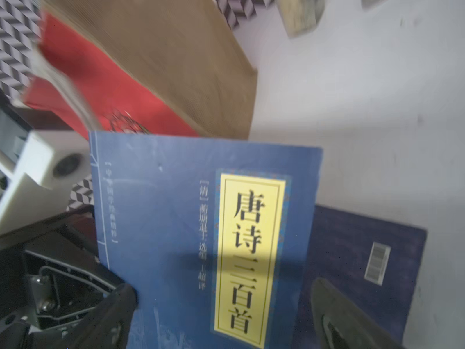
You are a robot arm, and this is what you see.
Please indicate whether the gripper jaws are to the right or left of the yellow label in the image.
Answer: left
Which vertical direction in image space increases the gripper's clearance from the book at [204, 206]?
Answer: down
